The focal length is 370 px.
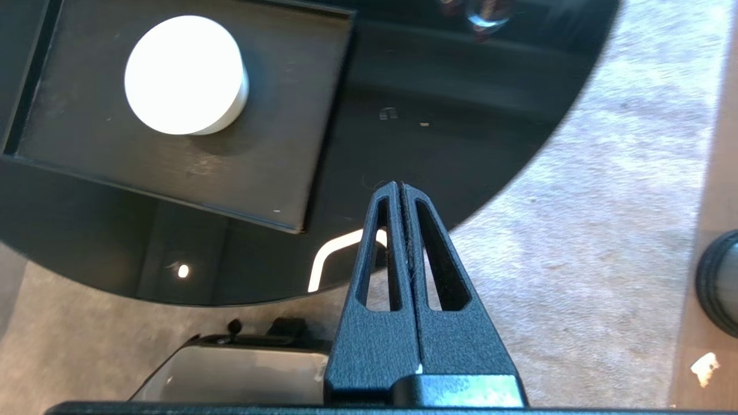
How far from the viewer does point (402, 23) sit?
1.384ft

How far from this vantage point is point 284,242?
41.2 cm

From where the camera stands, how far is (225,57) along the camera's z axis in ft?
1.274

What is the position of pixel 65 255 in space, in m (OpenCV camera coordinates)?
(-0.359, 0.056, 0.436)

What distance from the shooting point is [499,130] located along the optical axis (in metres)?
0.397

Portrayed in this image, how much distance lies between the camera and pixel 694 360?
753 millimetres

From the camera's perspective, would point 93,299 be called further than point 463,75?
Yes

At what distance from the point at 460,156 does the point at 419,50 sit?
129mm

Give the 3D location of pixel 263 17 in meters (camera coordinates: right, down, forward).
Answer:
(-0.123, -0.222, 0.432)

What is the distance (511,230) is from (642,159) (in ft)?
1.062

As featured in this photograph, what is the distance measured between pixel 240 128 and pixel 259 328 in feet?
1.925

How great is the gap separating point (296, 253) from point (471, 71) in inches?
10.92

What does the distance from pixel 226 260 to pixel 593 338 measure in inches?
29.68

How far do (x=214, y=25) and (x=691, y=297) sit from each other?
0.988 m

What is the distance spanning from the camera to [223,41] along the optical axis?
390mm

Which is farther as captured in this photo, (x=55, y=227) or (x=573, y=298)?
(x=573, y=298)

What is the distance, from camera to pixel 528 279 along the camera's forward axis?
796 millimetres

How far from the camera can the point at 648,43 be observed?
0.821 meters

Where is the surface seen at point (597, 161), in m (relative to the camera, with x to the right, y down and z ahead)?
(0.496, -0.101, 0.807)

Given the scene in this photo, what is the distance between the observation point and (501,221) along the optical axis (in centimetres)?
81.2

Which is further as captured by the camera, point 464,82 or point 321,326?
point 321,326
